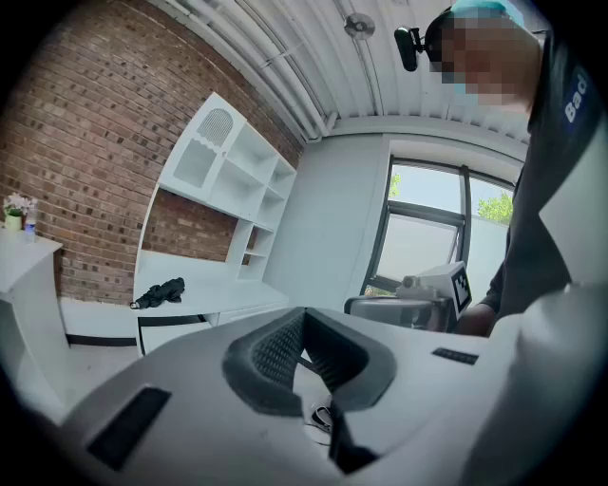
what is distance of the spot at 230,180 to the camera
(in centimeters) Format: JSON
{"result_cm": 107.6}
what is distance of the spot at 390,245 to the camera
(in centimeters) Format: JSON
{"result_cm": 141.4}
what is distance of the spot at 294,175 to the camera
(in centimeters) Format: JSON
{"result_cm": 140.9}
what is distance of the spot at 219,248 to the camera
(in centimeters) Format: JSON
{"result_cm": 121.3}
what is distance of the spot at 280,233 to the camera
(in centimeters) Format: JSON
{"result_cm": 167.1}
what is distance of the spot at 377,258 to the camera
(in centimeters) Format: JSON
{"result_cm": 142.5}
